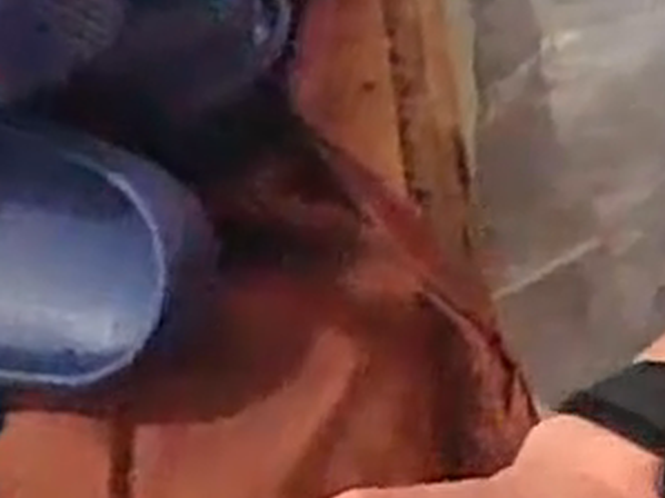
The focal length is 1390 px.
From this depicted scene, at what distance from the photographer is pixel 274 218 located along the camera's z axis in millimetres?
538

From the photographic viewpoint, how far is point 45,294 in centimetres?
51.5

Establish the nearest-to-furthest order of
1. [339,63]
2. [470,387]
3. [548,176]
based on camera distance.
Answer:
[470,387] < [339,63] < [548,176]

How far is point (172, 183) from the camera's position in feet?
1.746

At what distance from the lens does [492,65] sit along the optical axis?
4.654 ft

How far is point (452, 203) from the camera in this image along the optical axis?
1.850 feet

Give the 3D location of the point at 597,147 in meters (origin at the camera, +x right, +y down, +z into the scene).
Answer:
(0.258, -0.099, 1.346)

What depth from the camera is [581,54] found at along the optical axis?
141.9 cm

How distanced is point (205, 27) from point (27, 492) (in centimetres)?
20.0

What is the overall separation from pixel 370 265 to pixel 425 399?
0.193 ft

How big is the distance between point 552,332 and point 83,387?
0.744 meters

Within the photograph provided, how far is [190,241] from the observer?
523 mm

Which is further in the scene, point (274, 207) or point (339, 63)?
point (339, 63)

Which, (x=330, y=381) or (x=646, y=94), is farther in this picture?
(x=646, y=94)

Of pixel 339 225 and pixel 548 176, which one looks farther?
pixel 548 176

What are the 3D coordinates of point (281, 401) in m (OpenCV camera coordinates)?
(-0.017, 0.054, 0.510)

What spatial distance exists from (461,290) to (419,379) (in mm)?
41

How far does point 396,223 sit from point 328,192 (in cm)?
3.1

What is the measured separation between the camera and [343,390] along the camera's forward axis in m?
0.501

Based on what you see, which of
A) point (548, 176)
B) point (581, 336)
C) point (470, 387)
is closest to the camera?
point (470, 387)

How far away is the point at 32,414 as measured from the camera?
1.709 feet

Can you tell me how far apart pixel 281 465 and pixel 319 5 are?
0.223 meters

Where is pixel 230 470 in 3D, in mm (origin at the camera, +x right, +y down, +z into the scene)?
(-34, 76, 502)
